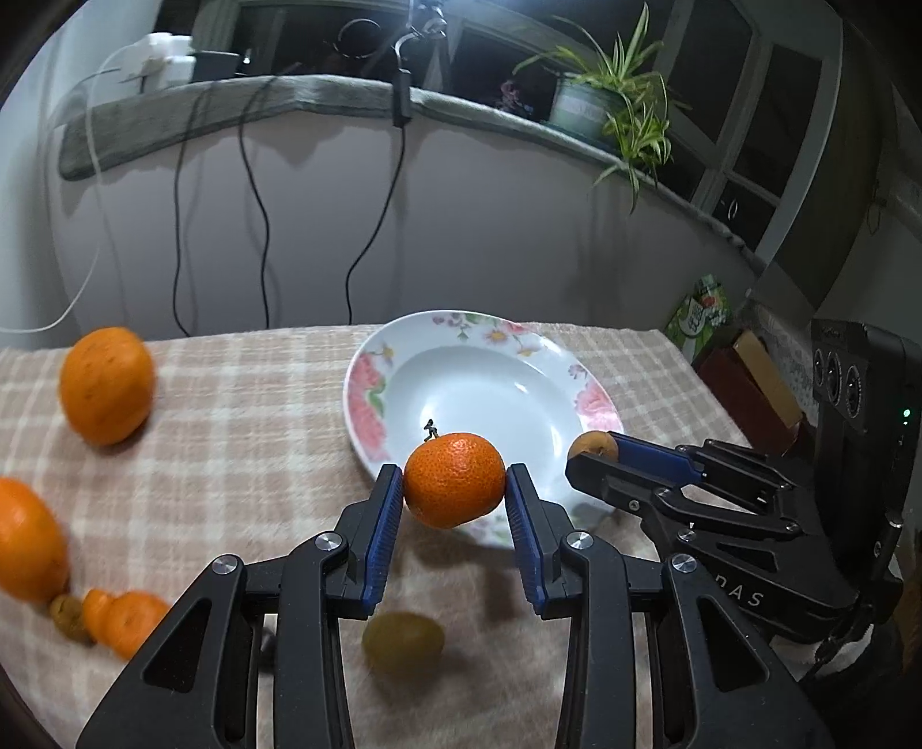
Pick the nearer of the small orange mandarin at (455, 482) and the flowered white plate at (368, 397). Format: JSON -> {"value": "small orange mandarin"}
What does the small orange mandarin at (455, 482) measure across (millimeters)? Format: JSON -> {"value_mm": 35}
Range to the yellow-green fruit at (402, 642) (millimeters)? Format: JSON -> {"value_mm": 106}
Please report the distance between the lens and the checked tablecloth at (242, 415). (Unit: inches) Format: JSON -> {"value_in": 7.3}
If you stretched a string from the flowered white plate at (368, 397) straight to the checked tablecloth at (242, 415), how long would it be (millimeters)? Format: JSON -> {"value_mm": 81}
